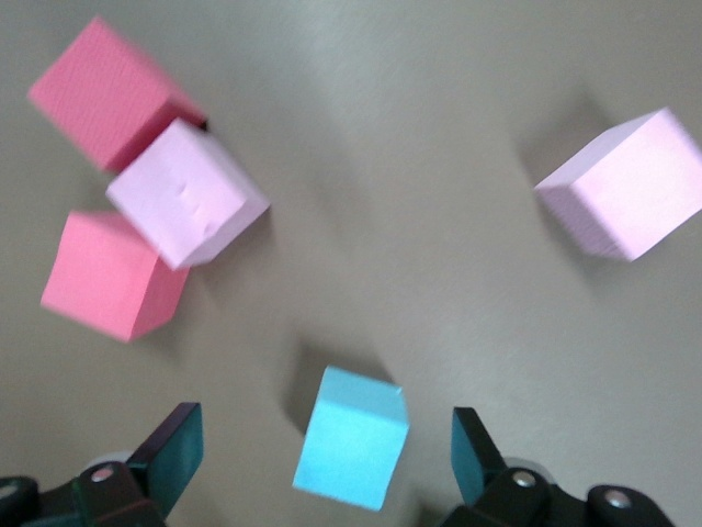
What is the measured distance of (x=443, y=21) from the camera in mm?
288

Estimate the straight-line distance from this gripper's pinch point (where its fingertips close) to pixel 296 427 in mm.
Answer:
176

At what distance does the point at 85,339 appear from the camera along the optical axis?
322mm

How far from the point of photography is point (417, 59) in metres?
0.291

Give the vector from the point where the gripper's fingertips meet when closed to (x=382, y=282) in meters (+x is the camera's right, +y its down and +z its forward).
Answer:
(0.031, -0.052, 0.147)

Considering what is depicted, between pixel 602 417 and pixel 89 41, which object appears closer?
pixel 89 41

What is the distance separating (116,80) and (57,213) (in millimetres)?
128

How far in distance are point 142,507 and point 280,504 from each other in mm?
285

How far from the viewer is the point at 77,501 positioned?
0.317 feet

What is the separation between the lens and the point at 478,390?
0.319 metres

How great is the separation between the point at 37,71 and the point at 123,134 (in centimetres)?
12.3

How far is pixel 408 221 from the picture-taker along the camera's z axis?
305 mm

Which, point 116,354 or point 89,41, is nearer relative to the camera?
point 89,41

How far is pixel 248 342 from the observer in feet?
1.046

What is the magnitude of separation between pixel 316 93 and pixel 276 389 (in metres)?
0.218

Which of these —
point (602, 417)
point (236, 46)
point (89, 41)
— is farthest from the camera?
point (602, 417)

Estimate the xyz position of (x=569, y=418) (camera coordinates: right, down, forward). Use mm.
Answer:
(163, 114, 319)

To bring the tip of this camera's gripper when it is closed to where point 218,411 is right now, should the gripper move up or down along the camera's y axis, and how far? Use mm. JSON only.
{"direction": "down", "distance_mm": 48}

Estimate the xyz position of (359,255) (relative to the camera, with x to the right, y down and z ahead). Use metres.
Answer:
(0.003, -0.009, 0.309)

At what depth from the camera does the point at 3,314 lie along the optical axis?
0.322 metres

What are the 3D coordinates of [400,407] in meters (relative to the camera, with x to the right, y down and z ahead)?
(0.031, 0.094, 0.286)

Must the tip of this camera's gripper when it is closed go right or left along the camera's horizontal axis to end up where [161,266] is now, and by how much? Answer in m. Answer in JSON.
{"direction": "left", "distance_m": 0.110}

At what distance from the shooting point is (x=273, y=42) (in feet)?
0.961

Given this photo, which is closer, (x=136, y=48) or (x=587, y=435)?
(x=136, y=48)

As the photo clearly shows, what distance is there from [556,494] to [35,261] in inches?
14.34

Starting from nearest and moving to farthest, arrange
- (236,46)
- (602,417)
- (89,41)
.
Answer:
(89,41)
(236,46)
(602,417)

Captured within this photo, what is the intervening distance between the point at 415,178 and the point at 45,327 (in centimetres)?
30.1
